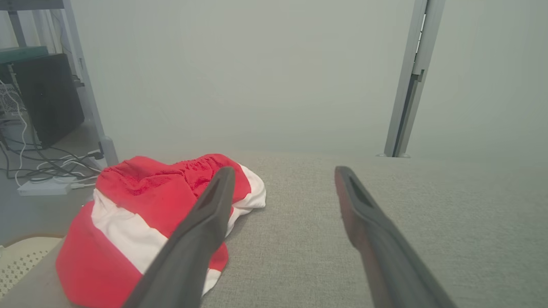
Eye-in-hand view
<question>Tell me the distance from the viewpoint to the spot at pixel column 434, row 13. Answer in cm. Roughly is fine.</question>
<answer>61</answer>
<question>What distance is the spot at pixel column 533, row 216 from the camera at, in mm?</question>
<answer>290</answer>
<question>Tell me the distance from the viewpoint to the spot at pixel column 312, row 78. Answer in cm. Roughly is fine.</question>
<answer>72</answer>
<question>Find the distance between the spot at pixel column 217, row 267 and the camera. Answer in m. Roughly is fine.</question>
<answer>0.23</answer>
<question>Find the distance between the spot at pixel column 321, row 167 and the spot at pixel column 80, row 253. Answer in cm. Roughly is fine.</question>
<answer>33</answer>
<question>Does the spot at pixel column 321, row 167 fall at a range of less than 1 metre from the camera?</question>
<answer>Yes.</answer>
